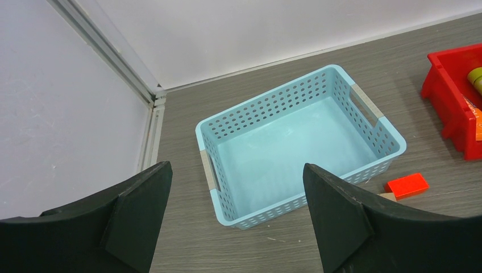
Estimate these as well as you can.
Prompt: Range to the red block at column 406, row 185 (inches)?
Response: 15in

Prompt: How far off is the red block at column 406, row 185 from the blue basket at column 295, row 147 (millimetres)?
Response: 189mm

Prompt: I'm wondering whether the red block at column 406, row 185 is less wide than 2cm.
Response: No

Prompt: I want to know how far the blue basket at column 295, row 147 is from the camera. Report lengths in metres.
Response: 0.48m

